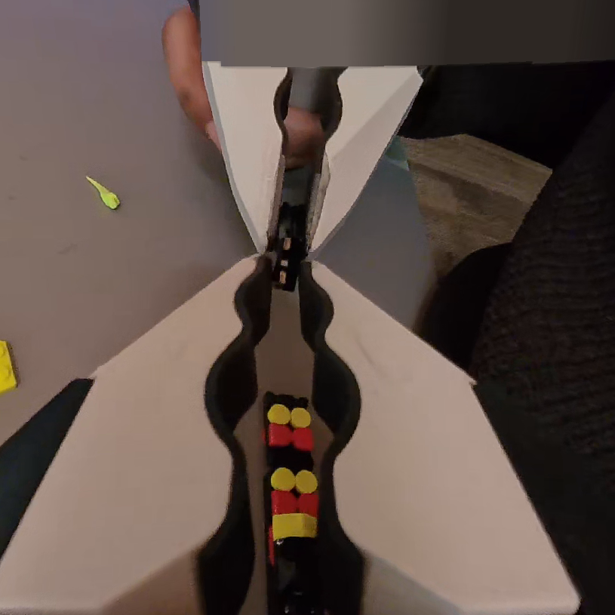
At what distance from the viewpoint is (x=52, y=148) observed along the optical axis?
258mm

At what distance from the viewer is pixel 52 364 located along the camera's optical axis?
0.652 feet

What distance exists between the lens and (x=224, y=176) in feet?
0.972

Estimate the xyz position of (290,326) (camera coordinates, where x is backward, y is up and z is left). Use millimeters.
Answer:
(-255, -8, 8)

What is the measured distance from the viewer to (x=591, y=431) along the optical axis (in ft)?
0.588

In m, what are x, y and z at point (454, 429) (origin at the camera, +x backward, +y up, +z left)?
(-0.087, -0.018, -0.021)

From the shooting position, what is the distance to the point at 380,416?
3.53 inches

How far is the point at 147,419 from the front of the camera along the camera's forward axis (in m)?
0.088

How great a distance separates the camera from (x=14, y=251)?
21.9cm

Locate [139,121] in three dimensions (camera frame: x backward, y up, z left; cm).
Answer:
(-29.4, 8.9, 8.1)

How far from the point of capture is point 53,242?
0.229 metres

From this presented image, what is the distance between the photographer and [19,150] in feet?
0.817
